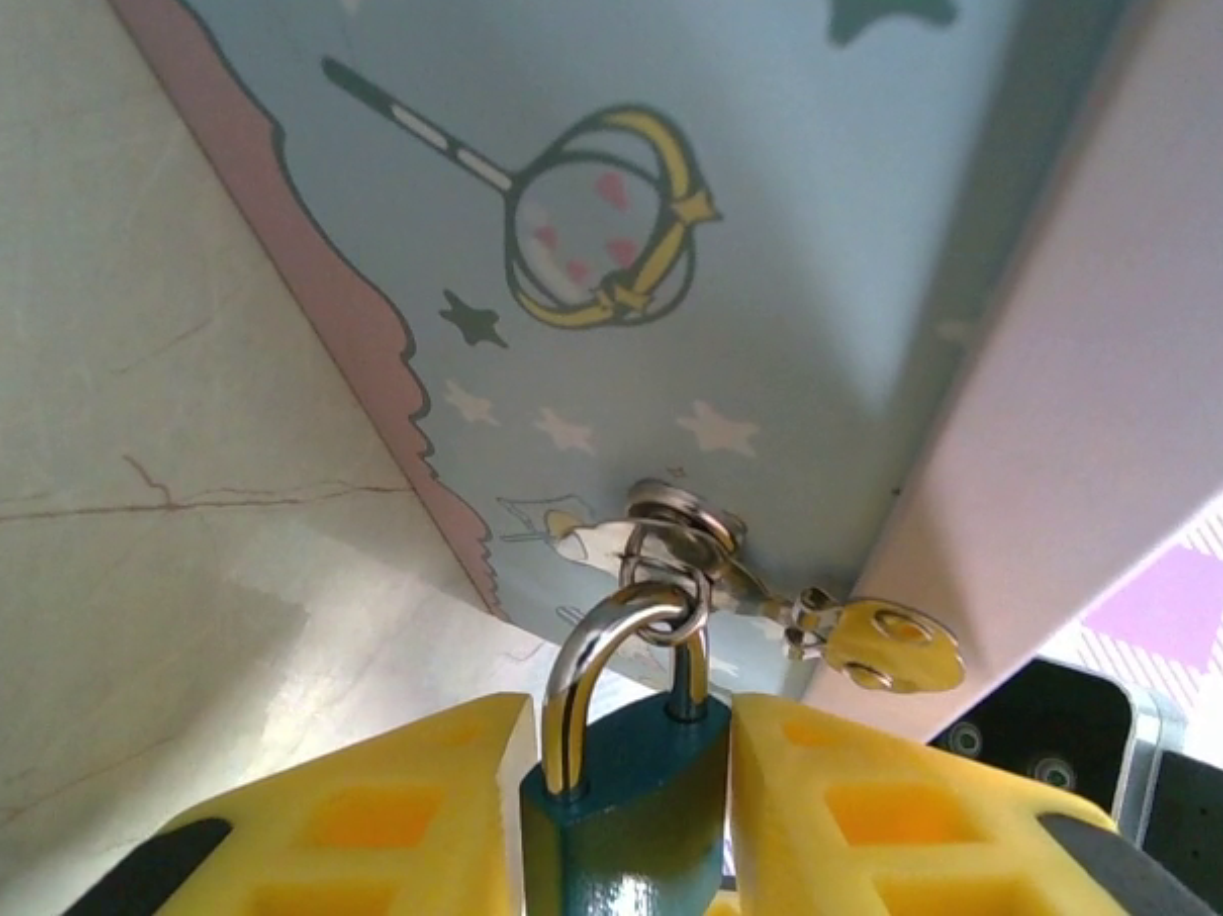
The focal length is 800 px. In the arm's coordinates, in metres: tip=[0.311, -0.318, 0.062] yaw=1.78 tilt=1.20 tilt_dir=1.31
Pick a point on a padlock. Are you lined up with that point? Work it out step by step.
Padlock: pixel (623, 795)
Going straight down, the gripper lands at: (630, 733)
Gap right in the picture ≈ -0.008 m
Gap up in the picture ≈ 0.007 m (measured parallel to the ground, though from here the point appears below the landing spot)
Picture right, in the arm's axes = (cos(yaw), sin(yaw)) = (cos(1.78), sin(1.78)) = (-0.208, 0.978)
Picture up, in the arm's axes = (-sin(yaw), cos(yaw)) = (-0.978, -0.208)
Move = gap right · picture right + gap up · picture up = -0.008 · (-0.208, 0.978) + 0.007 · (-0.978, -0.208) = (-0.005, -0.009) m
New position = tip + move = (0.311, -0.318) + (-0.005, -0.009) = (0.306, -0.327) m
Length of the move = √((-0.005)² + (-0.009)²) = 0.010 m
Lined up (within 0.02 m)? 0.010 < 0.02, so yes
